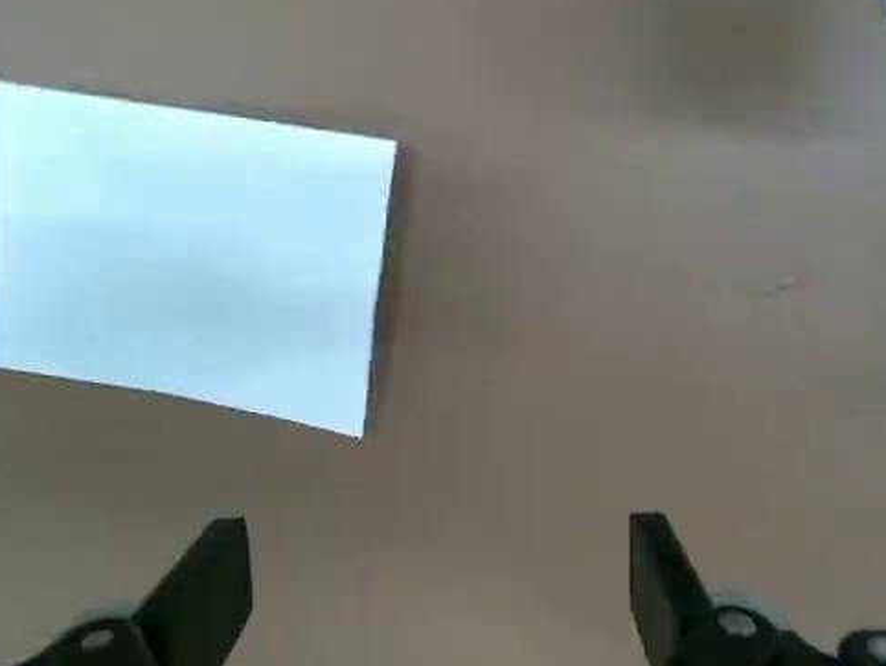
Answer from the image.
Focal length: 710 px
On the wrist cam picture, the paper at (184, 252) is away from where the fingers aim, vertically, by 3 centimeters up.
The left/right displacement of the paper relative to the tool tip is 20 centimeters left.
Seen from the camera, the paper lies at a depth of 50 centimeters.
